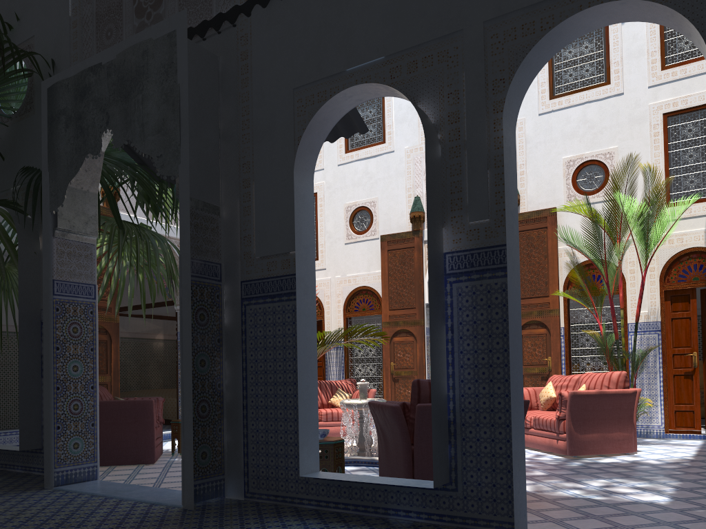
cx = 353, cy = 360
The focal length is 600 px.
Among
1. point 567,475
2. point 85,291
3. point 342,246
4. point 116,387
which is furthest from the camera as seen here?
point 342,246

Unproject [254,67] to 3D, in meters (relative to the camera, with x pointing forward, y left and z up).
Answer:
(3.02, 0.49, 1.46)

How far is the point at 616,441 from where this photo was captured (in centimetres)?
494

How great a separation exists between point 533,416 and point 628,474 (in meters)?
1.45

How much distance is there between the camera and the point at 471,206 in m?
2.39

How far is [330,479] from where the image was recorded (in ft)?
8.44

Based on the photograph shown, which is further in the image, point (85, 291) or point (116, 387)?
point (116, 387)

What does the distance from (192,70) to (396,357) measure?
512 cm

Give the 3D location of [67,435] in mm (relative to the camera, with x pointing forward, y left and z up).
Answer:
(3545, 1673, -446)

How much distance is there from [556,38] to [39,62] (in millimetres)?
3554

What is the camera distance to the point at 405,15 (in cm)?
256

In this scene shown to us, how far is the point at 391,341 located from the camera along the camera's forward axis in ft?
25.5

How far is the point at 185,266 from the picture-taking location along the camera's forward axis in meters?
2.88

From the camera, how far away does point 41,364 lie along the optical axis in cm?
405

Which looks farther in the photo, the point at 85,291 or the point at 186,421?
the point at 85,291

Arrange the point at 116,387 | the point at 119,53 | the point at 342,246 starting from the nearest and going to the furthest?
the point at 119,53 < the point at 116,387 < the point at 342,246

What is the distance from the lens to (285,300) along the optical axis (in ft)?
9.54

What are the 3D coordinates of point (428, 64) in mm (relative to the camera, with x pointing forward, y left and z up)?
(2509, -314, 1228)

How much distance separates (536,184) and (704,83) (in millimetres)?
1823

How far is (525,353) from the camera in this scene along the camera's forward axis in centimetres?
687

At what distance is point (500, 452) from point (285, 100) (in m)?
1.93

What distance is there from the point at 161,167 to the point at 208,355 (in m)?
0.96

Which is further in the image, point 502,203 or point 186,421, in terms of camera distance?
point 186,421
